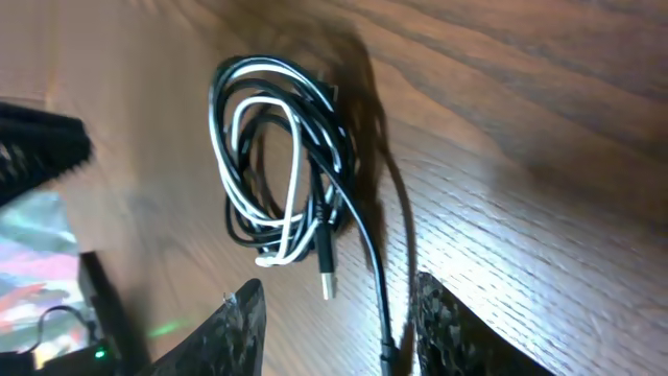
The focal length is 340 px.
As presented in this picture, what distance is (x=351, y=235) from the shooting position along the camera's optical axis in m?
0.18

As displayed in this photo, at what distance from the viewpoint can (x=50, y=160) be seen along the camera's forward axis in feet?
0.56

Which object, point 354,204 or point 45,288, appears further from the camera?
point 45,288

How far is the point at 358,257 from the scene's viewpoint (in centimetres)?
17.5

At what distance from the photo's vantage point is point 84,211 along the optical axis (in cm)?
58.1

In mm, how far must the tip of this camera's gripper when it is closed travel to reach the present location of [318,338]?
118

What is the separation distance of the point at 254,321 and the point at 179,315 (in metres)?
0.30

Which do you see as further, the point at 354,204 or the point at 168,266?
the point at 168,266

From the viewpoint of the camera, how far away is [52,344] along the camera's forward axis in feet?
3.20

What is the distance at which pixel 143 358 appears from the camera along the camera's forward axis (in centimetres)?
41.6

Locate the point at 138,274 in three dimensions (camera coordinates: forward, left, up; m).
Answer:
(0.411, 0.235, -0.107)

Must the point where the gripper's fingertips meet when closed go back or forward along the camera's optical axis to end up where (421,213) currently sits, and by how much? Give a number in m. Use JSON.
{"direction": "forward", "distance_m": 0.055}

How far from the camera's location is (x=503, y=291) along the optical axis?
128 mm

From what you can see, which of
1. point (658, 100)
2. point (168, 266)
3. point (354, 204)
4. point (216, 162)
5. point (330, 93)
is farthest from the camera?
point (168, 266)

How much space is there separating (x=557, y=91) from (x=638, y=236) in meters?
0.05

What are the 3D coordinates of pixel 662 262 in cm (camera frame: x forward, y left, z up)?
(9.8, -9.7, -2.2)

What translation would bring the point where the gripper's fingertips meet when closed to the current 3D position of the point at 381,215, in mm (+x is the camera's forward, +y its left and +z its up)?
(69, -25, 21)

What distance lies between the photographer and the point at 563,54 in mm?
111

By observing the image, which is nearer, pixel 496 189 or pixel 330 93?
pixel 496 189

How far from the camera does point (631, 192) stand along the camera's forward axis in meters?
0.10

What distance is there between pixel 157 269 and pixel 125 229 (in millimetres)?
104

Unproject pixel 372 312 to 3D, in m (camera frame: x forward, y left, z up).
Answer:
(0.171, -0.021, -0.064)

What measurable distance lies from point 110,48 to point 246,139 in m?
0.35

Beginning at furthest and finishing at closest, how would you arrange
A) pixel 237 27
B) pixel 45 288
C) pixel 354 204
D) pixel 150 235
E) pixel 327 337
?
pixel 45 288
pixel 150 235
pixel 237 27
pixel 327 337
pixel 354 204

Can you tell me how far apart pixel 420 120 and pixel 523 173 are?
0.05m

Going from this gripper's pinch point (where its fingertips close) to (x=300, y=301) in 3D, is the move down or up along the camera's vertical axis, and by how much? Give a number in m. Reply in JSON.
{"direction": "down", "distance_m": 0.036}
